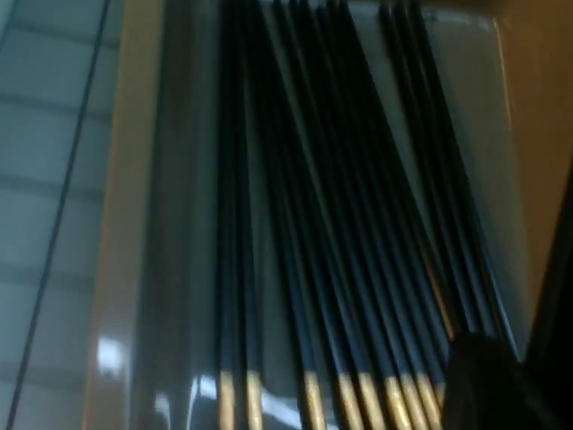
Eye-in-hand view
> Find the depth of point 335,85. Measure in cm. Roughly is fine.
~35 centimetres
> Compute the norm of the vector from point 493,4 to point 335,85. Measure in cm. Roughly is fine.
~11 centimetres
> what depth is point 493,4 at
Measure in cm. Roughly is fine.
~38 centimetres
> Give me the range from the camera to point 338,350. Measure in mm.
~297 millimetres
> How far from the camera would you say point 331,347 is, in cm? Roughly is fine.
~30 centimetres
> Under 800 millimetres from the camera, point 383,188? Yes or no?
Yes
